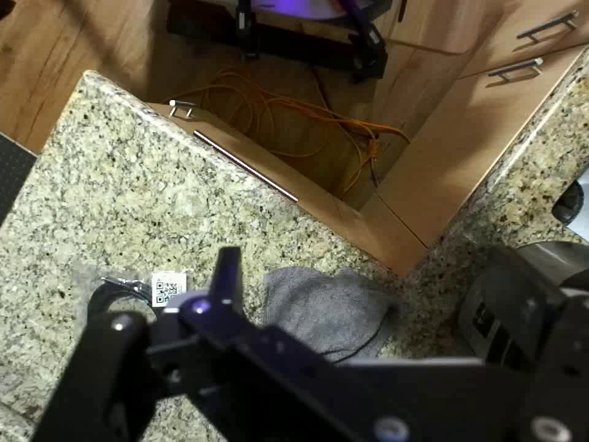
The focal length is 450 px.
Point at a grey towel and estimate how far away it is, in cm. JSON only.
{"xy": [332, 310], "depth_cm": 66.6}
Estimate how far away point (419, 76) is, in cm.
143.8
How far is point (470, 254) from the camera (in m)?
0.661
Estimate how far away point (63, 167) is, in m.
0.663
